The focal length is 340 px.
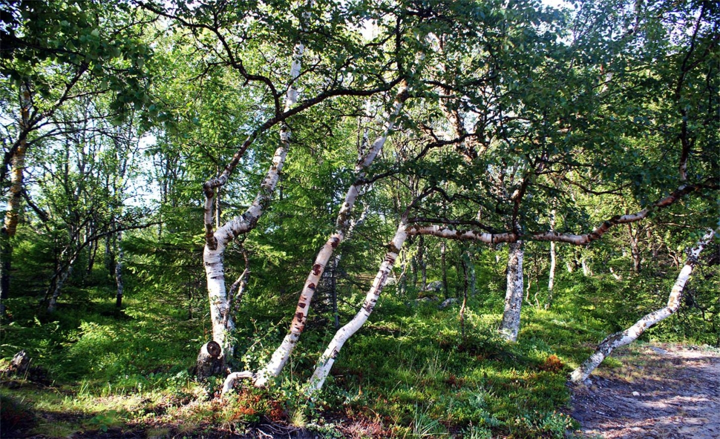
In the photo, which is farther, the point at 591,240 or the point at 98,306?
the point at 98,306

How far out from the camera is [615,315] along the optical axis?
14.9 metres

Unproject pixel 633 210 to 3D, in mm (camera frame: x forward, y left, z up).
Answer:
(13711, -11082, 377)

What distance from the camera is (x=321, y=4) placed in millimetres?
5637

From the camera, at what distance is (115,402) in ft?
16.4

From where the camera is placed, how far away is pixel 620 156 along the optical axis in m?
5.61

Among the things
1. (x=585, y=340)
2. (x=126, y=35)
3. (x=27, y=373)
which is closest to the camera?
(x=126, y=35)

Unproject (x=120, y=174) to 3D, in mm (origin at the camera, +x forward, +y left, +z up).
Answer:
(15820, 11187, 2120)

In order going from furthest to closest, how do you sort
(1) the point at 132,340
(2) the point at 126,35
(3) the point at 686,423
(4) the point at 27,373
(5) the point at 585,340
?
(5) the point at 585,340, (1) the point at 132,340, (3) the point at 686,423, (4) the point at 27,373, (2) the point at 126,35

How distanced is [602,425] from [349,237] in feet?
21.7

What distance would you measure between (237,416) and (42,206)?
1197 centimetres

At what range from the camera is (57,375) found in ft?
20.3

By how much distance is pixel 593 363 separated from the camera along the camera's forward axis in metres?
8.26

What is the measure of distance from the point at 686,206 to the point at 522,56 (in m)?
4.75

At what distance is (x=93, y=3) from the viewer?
16.5 ft

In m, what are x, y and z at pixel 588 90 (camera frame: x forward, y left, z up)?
(4.91, -3.32, 1.87)

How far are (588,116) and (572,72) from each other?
112 cm

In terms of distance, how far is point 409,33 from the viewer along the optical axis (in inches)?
236

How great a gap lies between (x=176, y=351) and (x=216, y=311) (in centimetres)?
323

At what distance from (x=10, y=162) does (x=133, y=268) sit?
15.0 ft

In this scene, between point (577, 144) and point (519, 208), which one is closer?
point (577, 144)

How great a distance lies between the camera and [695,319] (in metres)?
13.1

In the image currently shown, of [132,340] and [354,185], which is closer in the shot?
[354,185]
